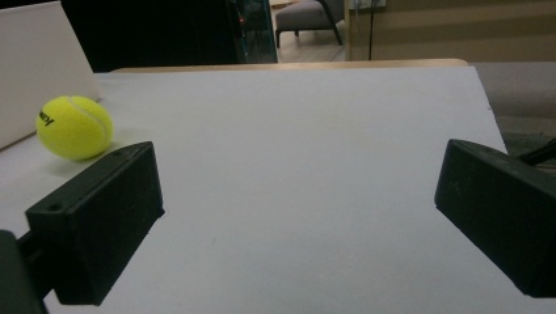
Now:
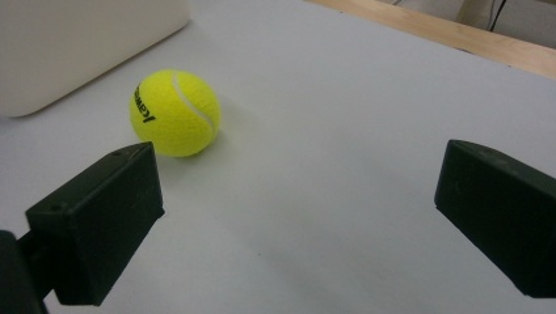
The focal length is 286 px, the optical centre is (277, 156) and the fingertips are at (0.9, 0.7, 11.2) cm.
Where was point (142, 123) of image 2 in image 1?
[44, 127]
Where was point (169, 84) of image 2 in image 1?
[67, 101]
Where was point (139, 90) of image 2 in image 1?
[42, 108]
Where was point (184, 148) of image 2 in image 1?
[80, 142]
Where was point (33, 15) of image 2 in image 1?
out of view
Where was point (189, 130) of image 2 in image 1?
[82, 126]
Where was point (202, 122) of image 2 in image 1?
[95, 123]
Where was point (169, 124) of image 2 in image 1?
[66, 122]
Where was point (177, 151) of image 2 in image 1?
[75, 144]
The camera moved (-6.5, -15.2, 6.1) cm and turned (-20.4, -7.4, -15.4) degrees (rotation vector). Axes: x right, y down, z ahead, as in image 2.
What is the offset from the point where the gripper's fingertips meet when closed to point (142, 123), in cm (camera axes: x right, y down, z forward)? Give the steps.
Same point in image 1: (44, 127)
Lens distortion: small
Corrected for the turn = (44, 127) rotated by (20.4, 7.4, 15.4) degrees = (102, -38)
Parallax in y = -38 − 123 = -161 px
Pixels from centre = -38 − 156 = -194 px
Depth = (focal length × move down − pixels from centre × move ahead) / parallax = (286 × (-15.2) − (-194) × 6.1) / (-161) = (-4347.2 − (-1183.4)) / (-161) = -3163.8 / (-161) = 19.7 cm
Right of the camera = (x − centre x) × depth / focal length = (142 − 277) × 19.7 / 286 = -9.3 cm
Down from the camera = (y − centre y) × depth / focal length = (123 − 156) × 19.7 / 286 = -2.3 cm
From the fingertips = (right, down, depth) − fingertips = (-9.3, -2.3, 19.7) − (0.9, 0.7, 11.2) = (-10.2, -3.0, 8.5) cm
Between the fingers? no
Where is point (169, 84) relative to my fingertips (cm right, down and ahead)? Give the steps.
Same point in image 1: (67, 101)
Lens distortion: small
Corrected for the turn = (67, 101) rotated by (20.4, 7.4, 15.4) degrees = (126, -64)
Parallax in y = -64 − 84 = -148 px
Pixels from centre = -64 − 156 = -220 px
Depth = (focal length × move down − pixels from centre × move ahead) / parallax = (286 × (-15.2) − (-220) × 6.1) / (-148) = (-4347.2 − (-1342)) / (-148) = -3005.2 / (-148) = 20.3 cm
Right of the camera = (x − centre x) × depth / focal length = (169 − 277) × 20.3 / 286 = -7.7 cm
Down from the camera = (y − centre y) × depth / focal length = (84 − 156) × 20.3 / 286 = -5.1 cm
From the fingertips = (right, down, depth) − fingertips = (-7.7, -5.1, 20.3) − (0.9, 0.7, 11.2) = (-8.6, -5.8, 9.1) cm
Between the fingers? no
